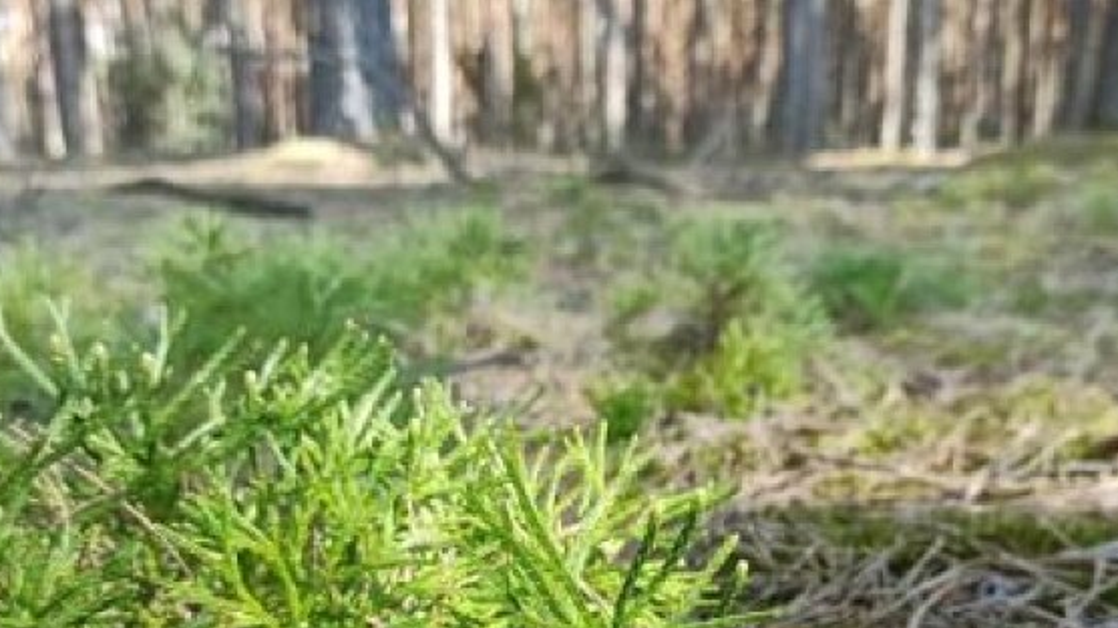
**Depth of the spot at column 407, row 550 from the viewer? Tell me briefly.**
Approximately 103.3cm.

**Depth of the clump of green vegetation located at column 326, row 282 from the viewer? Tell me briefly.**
Approximately 154.5cm.

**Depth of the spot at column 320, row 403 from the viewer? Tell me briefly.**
Approximately 105.8cm.

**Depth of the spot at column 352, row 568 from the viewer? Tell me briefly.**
Approximately 100.9cm.

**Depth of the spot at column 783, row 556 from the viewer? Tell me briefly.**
Approximately 128.9cm.

